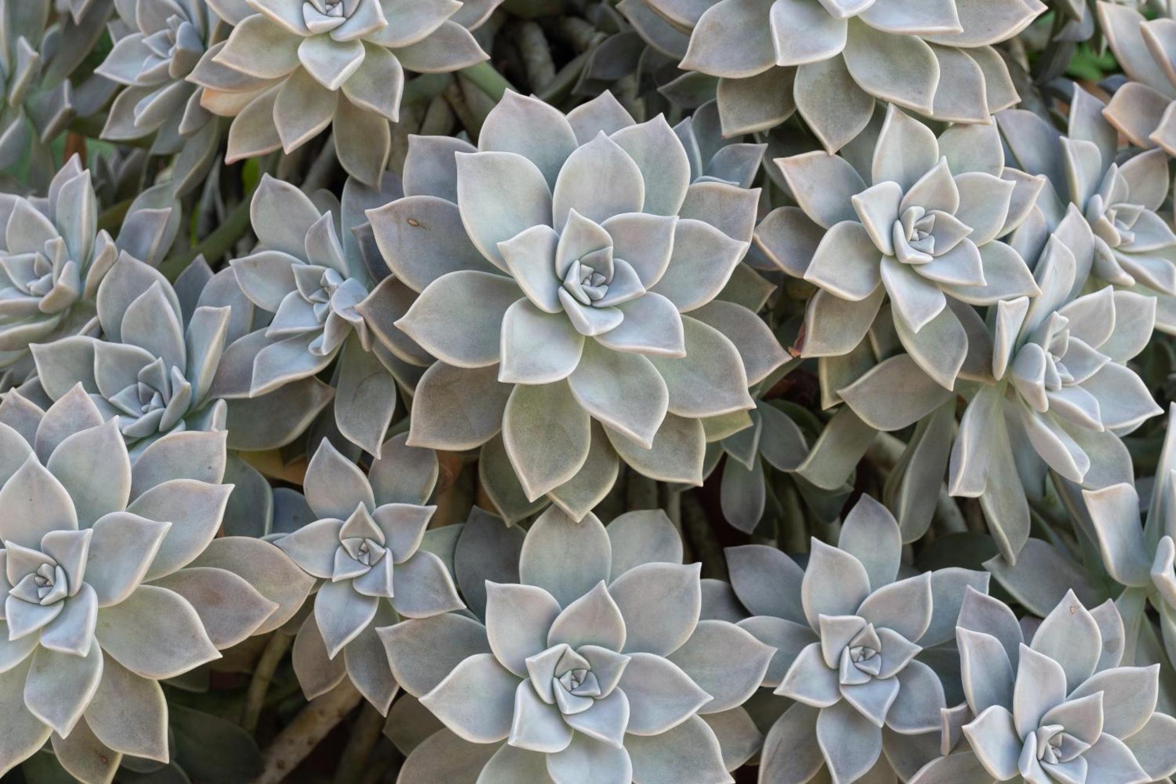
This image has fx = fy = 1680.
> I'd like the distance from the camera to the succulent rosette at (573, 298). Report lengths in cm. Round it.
roughly 45 centimetres
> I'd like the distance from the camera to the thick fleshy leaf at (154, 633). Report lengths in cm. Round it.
roughly 44 centimetres
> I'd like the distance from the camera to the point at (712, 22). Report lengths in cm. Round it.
roughly 48 centimetres
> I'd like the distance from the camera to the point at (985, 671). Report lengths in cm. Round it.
roughly 45 centimetres
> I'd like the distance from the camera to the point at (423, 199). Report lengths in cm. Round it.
roughly 46 centimetres
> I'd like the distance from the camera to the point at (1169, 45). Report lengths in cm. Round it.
roughly 55 centimetres
